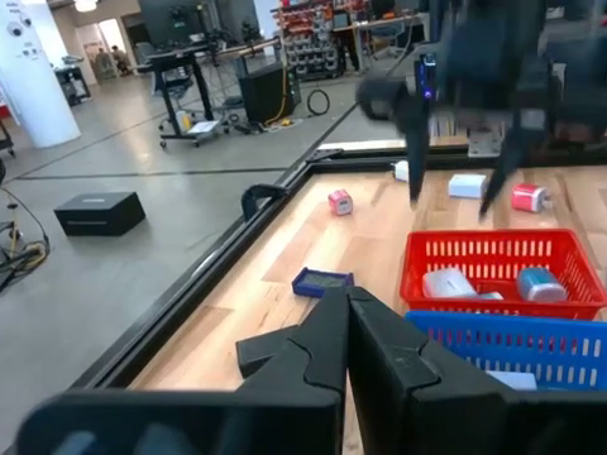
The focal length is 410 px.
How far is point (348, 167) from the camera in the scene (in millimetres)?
765

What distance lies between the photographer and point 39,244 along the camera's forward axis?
2.782 metres

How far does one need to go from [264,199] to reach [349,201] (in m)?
0.151

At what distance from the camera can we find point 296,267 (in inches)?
20.40

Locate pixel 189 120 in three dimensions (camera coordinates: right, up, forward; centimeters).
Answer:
(-121.1, 113.2, 435.7)

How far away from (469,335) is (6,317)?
97.05 inches

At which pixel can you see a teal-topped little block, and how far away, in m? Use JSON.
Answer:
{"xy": [541, 285], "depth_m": 0.360}

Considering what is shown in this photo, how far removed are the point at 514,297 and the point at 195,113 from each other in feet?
15.531

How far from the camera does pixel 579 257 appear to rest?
350mm

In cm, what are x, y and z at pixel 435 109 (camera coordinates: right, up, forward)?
(11.0, 9.8, 34.0)

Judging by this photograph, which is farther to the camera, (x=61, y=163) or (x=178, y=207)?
(x=61, y=163)

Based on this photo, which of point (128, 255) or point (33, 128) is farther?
point (33, 128)

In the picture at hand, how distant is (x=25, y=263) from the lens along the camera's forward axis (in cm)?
259.4

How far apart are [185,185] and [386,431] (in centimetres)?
341.2

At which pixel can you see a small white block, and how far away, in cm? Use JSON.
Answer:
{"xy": [448, 283], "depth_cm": 39.0}

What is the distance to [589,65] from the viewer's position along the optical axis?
82.3 cm

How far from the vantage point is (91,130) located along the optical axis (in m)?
5.242

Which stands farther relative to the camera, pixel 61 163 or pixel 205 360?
pixel 61 163

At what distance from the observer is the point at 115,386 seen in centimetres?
38.3
